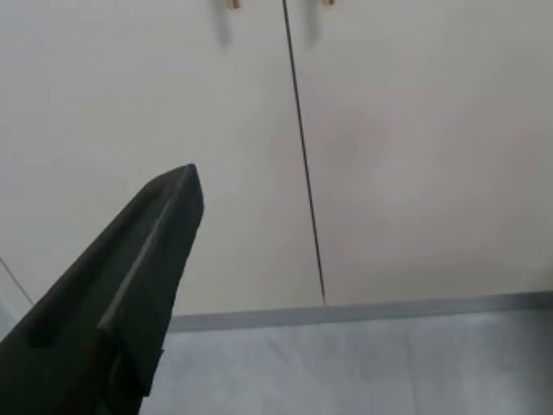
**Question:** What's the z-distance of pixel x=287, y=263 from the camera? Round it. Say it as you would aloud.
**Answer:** Seventy centimetres.

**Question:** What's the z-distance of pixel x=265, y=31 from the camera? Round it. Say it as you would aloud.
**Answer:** Forty-nine centimetres.

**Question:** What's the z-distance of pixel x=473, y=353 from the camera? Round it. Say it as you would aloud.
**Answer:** Seventy-eight centimetres.

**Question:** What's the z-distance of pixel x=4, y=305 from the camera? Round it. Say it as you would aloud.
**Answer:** Seventy-six centimetres.

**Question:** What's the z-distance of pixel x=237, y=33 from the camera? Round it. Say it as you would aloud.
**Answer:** Forty-nine centimetres.

